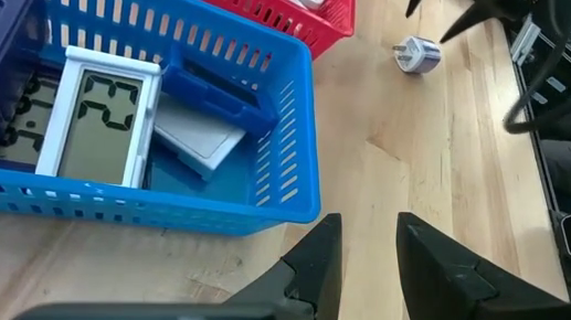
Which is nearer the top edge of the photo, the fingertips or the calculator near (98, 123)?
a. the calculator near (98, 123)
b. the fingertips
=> a. the calculator near (98, 123)
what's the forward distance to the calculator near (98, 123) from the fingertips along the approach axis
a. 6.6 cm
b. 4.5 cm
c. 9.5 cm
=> b. 4.5 cm
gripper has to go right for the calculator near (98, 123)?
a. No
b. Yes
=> a. No
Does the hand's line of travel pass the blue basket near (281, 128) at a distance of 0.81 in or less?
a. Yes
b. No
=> b. No
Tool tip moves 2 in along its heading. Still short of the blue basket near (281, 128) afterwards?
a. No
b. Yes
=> b. Yes
